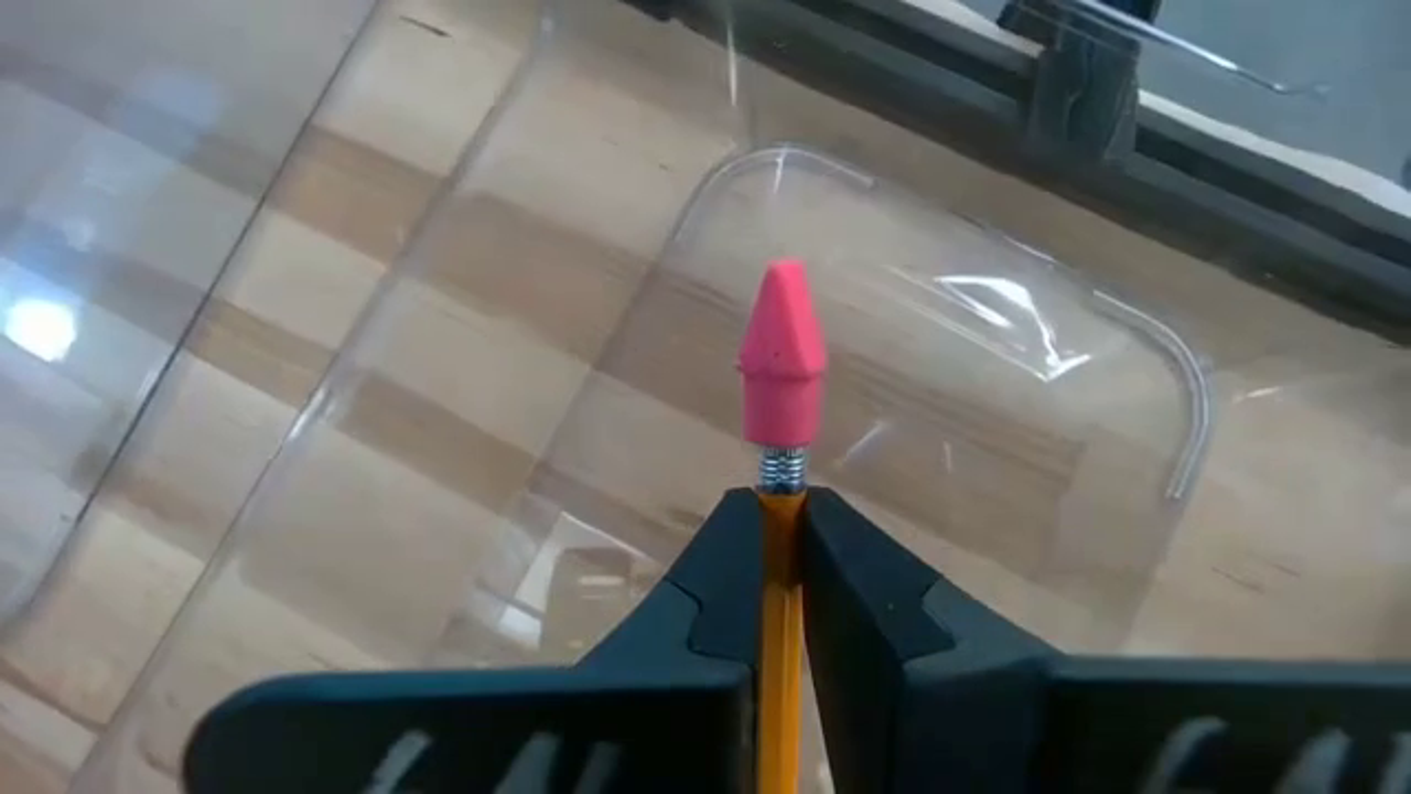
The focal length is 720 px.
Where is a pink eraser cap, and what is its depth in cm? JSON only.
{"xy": [781, 349], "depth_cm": 9.6}
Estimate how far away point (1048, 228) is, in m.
0.19
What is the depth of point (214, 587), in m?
0.18
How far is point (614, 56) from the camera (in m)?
0.20
